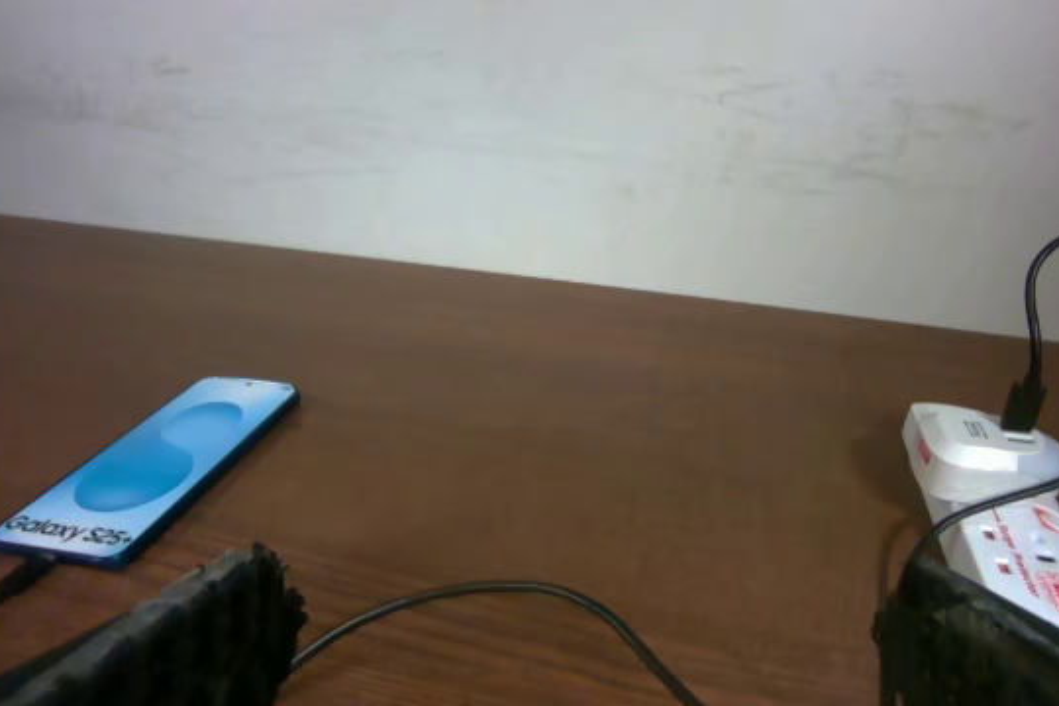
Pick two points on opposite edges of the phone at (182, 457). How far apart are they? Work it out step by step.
Actual span ≈ 15.7 cm
Endpoints: (49, 554), (285, 383)
Span in the image = √((285 - 49)² + (554 - 383)²) = 291 px
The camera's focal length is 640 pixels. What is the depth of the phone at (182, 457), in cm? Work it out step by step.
Distance = focal length × actual span / span in the image = 640 × 15.7 / 291 = 34.5 cm
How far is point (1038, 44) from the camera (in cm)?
49.1
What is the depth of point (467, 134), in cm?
60.0
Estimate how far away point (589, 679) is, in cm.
26.9
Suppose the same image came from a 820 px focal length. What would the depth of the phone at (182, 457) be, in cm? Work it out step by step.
Distance = focal length × actual span / span in the image = 820 × 15.7 / 291 = 44.2 cm
